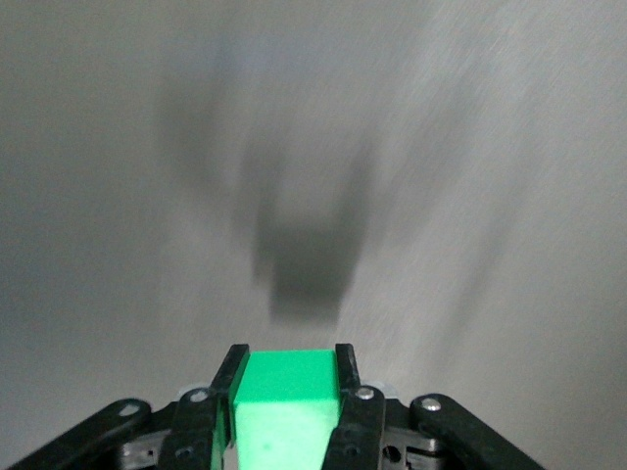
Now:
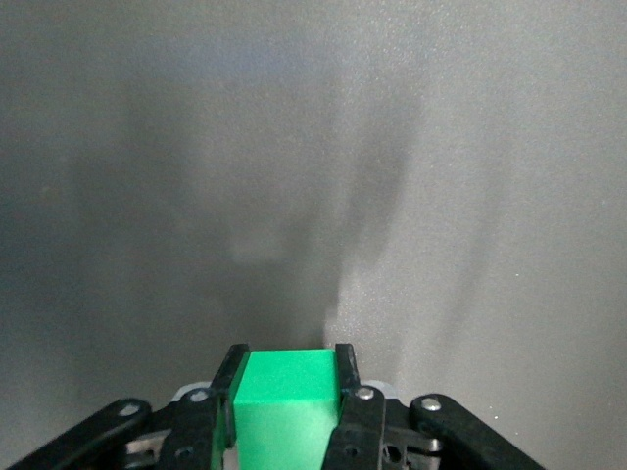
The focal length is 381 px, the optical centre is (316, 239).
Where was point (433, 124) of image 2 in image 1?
hidden
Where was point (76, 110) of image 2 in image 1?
[60, 413]
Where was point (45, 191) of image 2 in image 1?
hidden
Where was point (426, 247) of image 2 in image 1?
out of view
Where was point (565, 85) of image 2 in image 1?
hidden
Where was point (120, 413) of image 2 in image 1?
on the gripper
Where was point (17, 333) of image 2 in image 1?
out of view
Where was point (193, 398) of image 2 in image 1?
on the gripper
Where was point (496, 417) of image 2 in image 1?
out of view
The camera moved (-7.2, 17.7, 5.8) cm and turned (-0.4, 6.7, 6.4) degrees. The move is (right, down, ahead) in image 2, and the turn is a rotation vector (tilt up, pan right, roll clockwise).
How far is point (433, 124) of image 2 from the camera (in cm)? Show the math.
Same point in image 1: hidden, so can't triangulate
Depth ≈ 16.1 cm
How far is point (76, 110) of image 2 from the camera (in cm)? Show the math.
Same point in image 1: (60, 413)
Lens distortion: small
Corrected for the turn = (60, 413) rotated by (0.4, -6.7, -6.4) degrees = (14, 458)
Disparity in y = 458 − 110 = 348 px
Pixels from centre = 458 − 239 = 219 px
Depth = (focal length × move down − pixels from centre × move ahead) / disparity = (381 × 17.7 − 219 × 5.8) / 348 = (6743.7 − 1270.2) / 348 = 5473.5 / 348 = 15.7 cm
